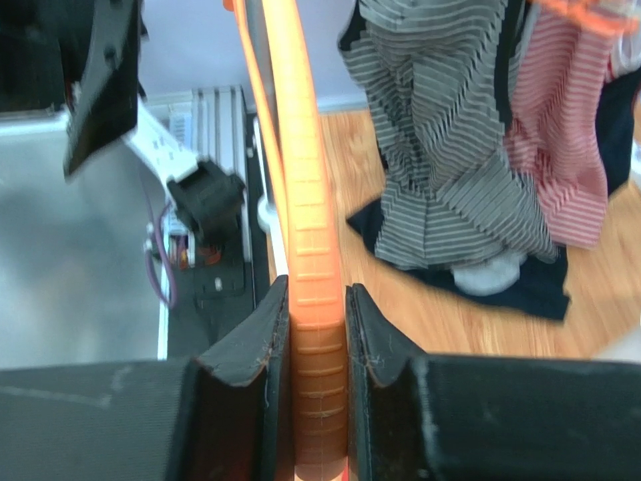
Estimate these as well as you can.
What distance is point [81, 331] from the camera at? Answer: roughly 58.8 cm
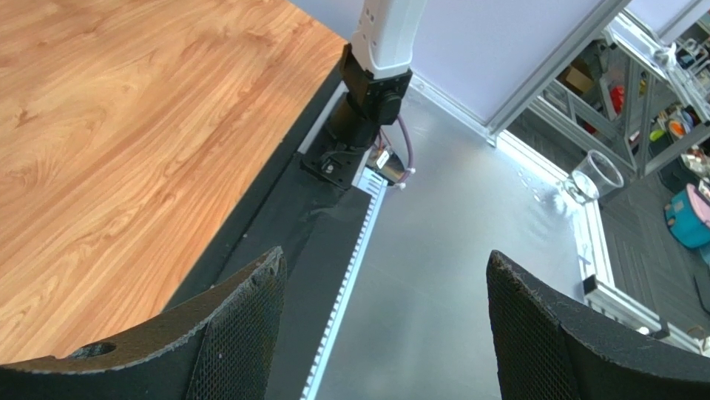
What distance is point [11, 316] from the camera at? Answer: roughly 36.6 cm
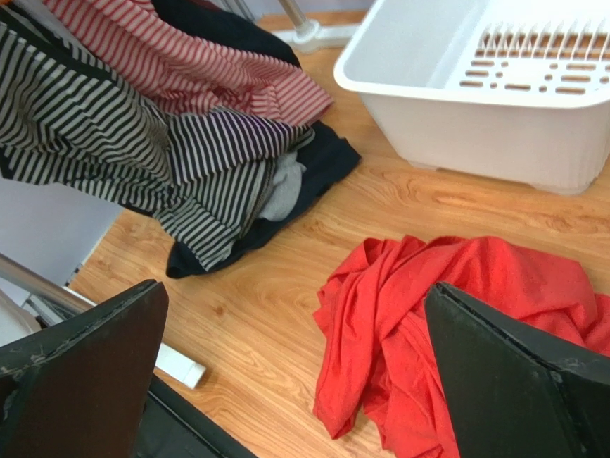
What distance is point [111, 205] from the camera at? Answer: roughly 89.5 cm
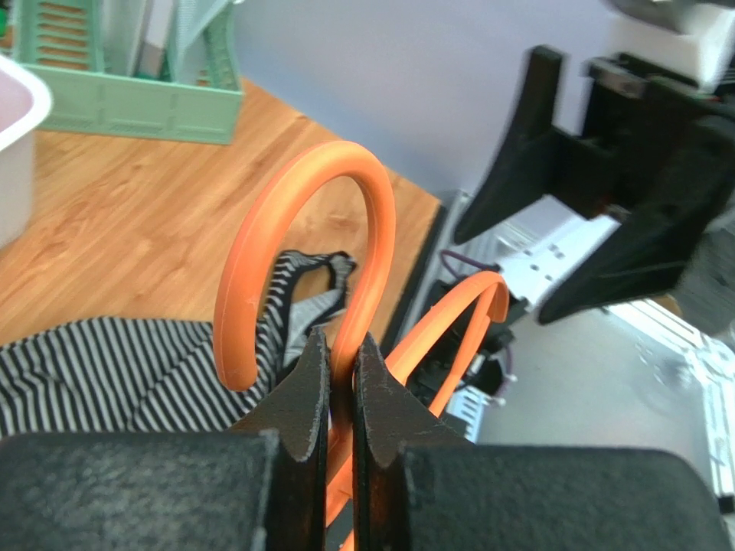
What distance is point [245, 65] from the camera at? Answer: roughly 79.0 cm
